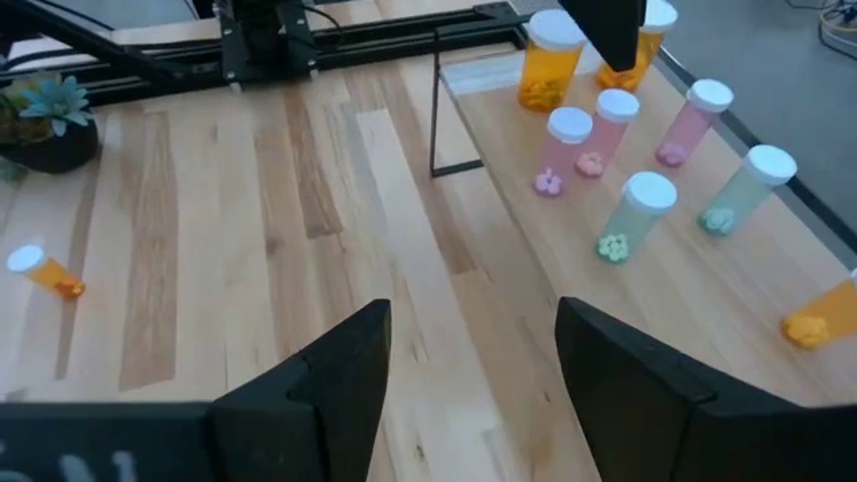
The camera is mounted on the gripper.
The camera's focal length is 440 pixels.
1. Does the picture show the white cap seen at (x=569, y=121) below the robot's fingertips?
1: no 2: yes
1
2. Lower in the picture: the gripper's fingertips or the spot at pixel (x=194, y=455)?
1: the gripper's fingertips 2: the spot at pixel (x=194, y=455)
2
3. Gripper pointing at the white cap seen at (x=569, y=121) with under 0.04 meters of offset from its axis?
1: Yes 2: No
2
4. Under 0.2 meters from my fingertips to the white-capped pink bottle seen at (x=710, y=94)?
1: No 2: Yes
1
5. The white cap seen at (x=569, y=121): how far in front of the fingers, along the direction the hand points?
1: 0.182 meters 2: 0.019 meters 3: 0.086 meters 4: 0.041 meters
1
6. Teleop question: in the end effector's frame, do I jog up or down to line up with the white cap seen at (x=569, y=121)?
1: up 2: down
1
